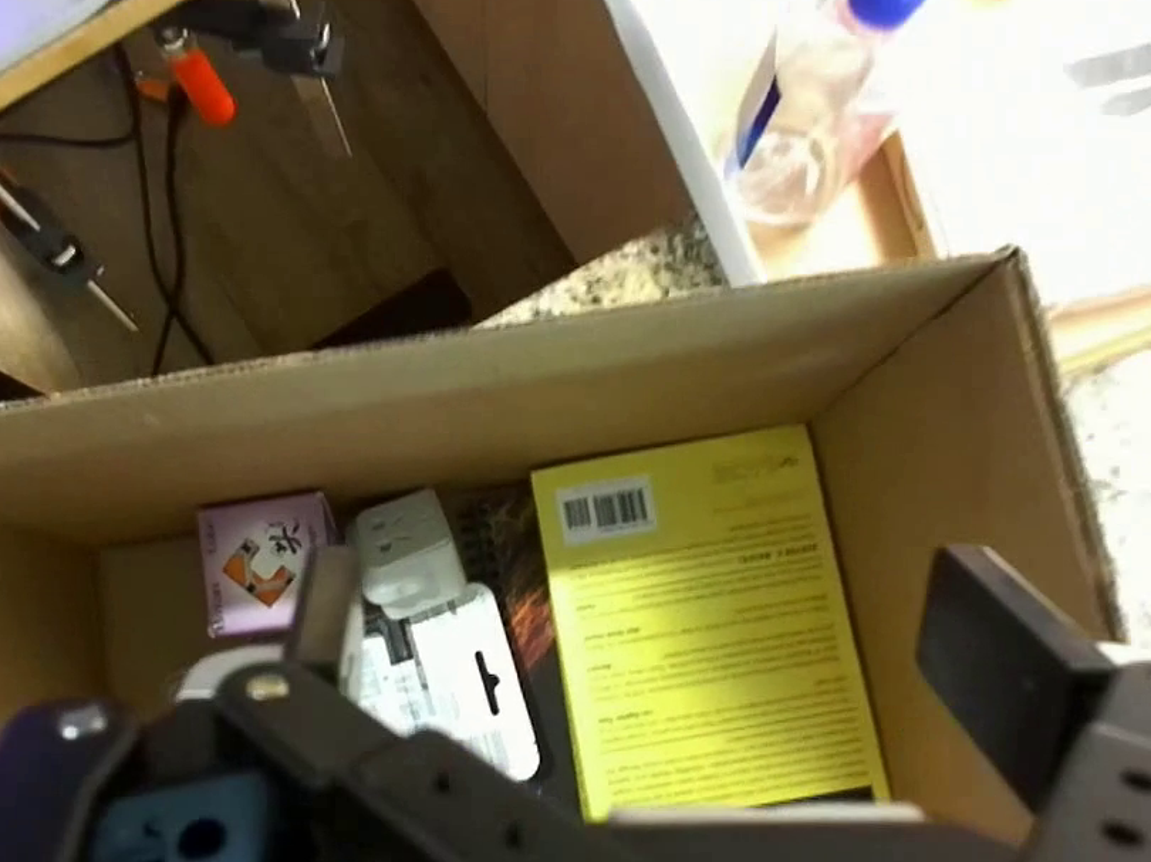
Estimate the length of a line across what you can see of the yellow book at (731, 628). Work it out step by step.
Physical size: about 14.0 cm
Edges: (560, 654), (848, 611)
Apparent size = sqrt((848 - 560)^2 + (654 - 611)^2) = 291 px
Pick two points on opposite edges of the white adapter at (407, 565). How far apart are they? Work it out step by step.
Physical size: about 5.8 cm
Edges: (386, 503), (423, 609)
Apparent size = sqrt((423 - 386)^2 + (609 - 503)^2) = 112 px
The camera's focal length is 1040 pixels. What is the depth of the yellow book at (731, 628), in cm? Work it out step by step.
Distance from the camera = focal length * physical size / apparent size = 1040 * 14.0 / 291 = 50.0 cm
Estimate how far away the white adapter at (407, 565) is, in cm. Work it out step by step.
Distance from the camera = focal length * physical size / apparent size = 1040 * 5.8 / 112 = 53.9 cm
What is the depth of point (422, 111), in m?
1.52
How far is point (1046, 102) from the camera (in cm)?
55.4
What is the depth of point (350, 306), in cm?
148.1
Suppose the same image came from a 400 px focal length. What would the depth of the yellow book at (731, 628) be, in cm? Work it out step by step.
Distance from the camera = focal length * physical size / apparent size = 400 * 14.0 / 291 = 19.2 cm
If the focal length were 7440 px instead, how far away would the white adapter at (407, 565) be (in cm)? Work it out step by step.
Distance from the camera = focal length * physical size / apparent size = 7440 * 5.8 / 112 = 385.3 cm
